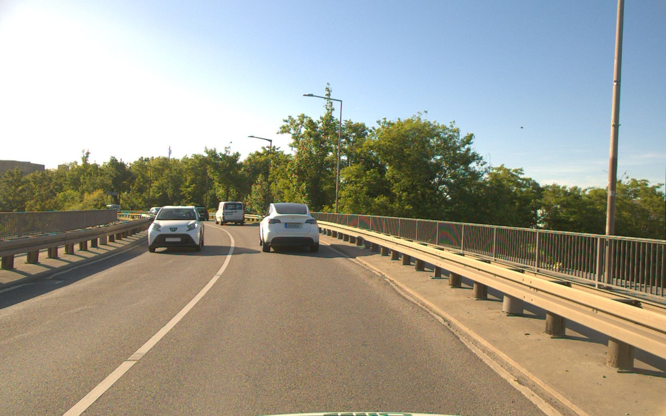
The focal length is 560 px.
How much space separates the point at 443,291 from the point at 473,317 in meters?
2.26

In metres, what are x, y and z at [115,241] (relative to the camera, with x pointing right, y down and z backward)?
(-8.62, 1.37, -21.64)

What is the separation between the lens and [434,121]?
139 ft

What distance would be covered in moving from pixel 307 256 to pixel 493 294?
8737 millimetres

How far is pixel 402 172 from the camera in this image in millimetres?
38861

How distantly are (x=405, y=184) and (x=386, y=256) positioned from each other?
2190 centimetres

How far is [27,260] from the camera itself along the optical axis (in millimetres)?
14258

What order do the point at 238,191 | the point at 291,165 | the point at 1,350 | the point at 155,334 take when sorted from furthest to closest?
the point at 238,191 > the point at 291,165 > the point at 155,334 > the point at 1,350

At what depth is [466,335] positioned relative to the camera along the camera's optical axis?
6.81 meters

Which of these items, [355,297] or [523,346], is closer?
[523,346]

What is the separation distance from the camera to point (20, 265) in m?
13.3

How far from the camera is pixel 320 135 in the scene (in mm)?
46417

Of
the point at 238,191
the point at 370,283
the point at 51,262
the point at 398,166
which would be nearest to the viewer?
the point at 370,283

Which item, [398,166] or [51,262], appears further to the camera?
[398,166]

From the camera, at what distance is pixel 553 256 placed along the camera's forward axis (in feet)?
40.6

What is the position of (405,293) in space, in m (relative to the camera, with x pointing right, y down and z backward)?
(1.21, 1.53, -10.09)

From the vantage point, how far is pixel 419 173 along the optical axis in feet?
127

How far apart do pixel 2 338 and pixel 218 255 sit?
11.2 meters

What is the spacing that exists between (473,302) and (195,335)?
4.30 m

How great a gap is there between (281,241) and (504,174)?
39.1 meters

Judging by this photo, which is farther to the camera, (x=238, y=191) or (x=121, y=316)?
(x=238, y=191)

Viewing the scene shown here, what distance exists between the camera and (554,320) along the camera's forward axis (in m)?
6.40

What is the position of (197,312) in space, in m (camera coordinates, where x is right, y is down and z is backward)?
(-2.03, 1.49, -8.09)
